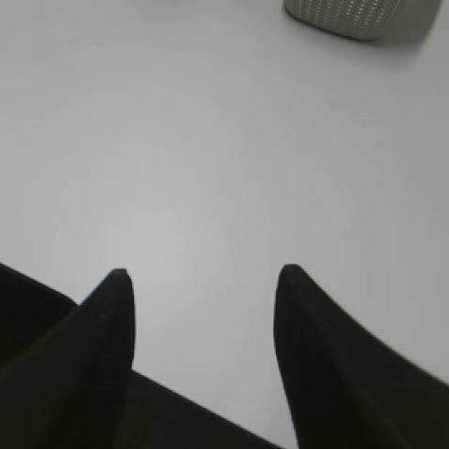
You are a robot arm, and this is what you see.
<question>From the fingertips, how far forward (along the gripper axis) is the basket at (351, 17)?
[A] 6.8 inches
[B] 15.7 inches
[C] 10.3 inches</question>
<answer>B</answer>
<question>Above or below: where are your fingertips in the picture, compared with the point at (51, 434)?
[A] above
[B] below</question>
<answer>A</answer>
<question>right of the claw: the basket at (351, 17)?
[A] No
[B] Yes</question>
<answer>B</answer>
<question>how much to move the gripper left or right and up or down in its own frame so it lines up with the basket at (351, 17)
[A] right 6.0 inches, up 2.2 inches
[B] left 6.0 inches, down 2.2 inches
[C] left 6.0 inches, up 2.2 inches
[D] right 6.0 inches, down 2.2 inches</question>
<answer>A</answer>
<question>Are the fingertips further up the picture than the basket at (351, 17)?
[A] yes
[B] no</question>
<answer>B</answer>
